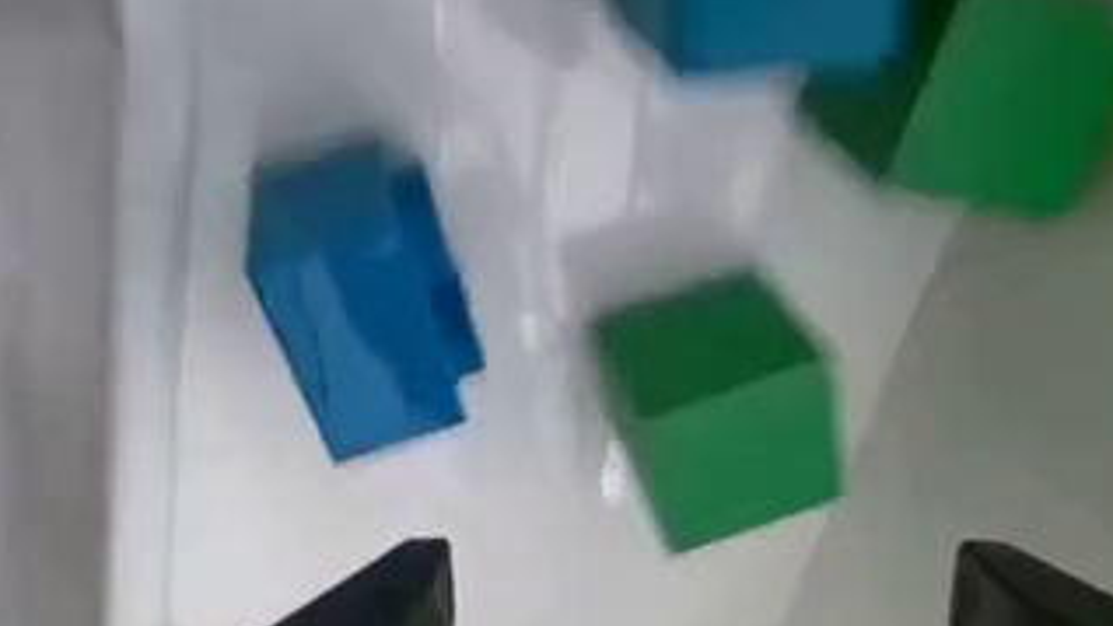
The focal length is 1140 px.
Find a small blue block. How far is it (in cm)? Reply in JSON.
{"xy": [355, 274], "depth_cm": 14.1}
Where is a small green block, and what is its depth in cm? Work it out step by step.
Position in the image: (712, 361)
Edge pixels: (686, 292), (763, 521)
Size in the image = √((763 - 686)² + (521 - 292)²) = 242 px
Physical size ≈ 4.0 cm
Distance = focal length · physical size / size in the image = 1140 · 4.0 / 242 = 18.8 cm
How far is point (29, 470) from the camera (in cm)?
18.4
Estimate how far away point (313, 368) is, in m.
0.146
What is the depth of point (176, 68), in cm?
15.1
